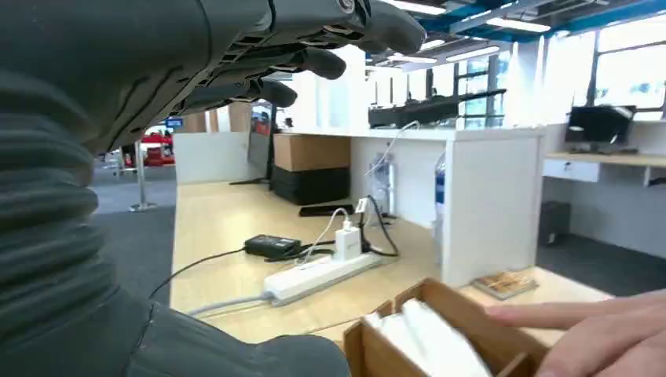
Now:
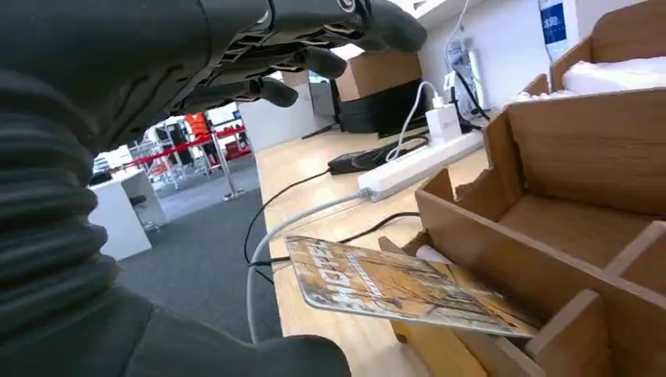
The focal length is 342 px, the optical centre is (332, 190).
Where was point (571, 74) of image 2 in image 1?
[406, 307]
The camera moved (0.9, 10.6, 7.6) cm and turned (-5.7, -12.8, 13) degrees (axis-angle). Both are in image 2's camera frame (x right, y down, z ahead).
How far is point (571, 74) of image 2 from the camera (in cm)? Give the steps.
Match in image 1: (406, 307)
Lens distortion: small
Corrected for the turn = (406, 307) rotated by (5.7, 12.8, -13) degrees = (511, 249)
Parallax in y = 249 - 74 = 175 px
Pixels from centre = 249 - 190 = 59 px
Depth = (focal length × move down - pixels from centre × move ahead) / parallax = (342 × 10.6 - 59 × 7.6) / 175 = (3625.2 - 448.4) / 175 = 3176.8 / 175 = 18.2 cm
